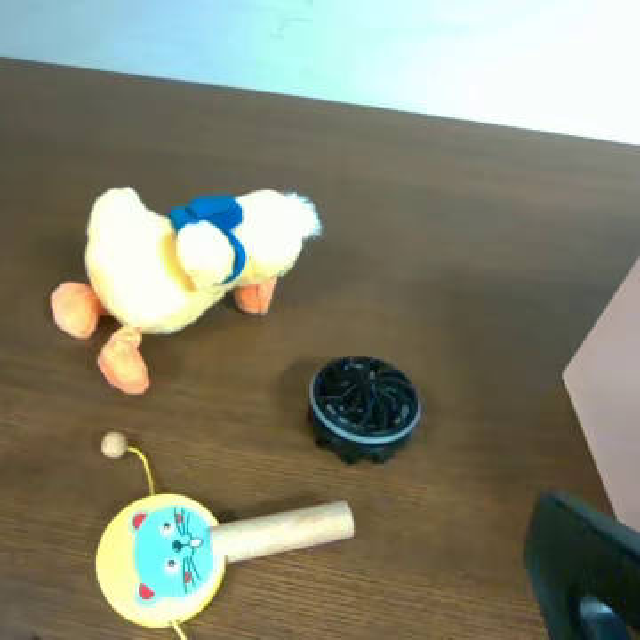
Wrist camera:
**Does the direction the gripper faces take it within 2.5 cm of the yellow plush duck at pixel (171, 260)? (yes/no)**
no

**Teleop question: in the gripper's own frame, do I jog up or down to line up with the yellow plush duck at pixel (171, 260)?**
down

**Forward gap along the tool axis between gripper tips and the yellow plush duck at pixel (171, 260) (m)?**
0.194 m

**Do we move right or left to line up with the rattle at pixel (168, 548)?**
left

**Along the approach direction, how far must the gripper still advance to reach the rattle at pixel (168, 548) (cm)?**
8.9 cm

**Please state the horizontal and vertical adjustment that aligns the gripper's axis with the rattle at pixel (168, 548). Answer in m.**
0.034 m left and 0.104 m down

